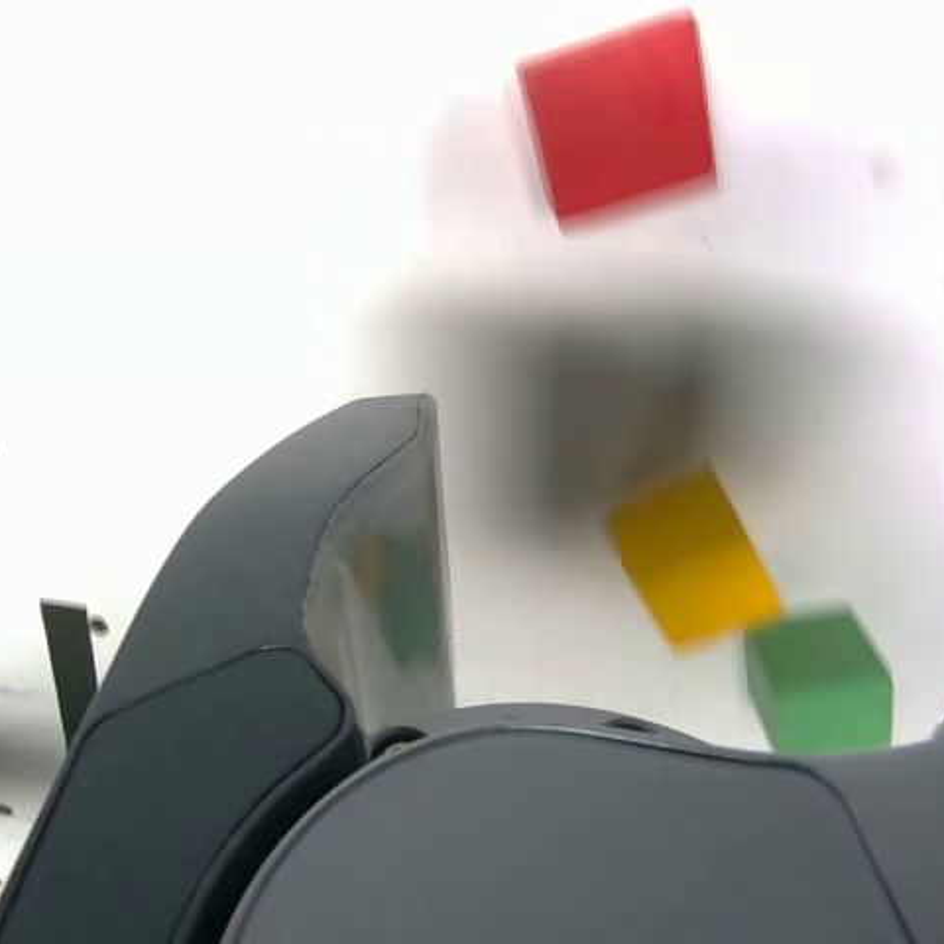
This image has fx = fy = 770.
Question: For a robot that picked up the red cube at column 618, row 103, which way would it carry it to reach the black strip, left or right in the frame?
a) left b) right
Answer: a) left

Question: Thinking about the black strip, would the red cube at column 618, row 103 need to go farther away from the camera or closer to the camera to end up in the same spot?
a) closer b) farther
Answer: b) farther

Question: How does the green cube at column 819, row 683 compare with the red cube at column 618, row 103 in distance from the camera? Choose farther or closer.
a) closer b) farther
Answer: b) farther

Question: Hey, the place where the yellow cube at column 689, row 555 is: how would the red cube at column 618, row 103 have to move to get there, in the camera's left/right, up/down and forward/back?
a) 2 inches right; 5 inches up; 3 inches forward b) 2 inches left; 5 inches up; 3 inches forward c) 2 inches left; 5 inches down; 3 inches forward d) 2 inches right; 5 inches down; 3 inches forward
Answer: d) 2 inches right; 5 inches down; 3 inches forward

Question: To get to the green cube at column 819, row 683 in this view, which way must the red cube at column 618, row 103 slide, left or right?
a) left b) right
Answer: b) right

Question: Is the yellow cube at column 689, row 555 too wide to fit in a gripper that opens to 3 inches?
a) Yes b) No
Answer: b) No

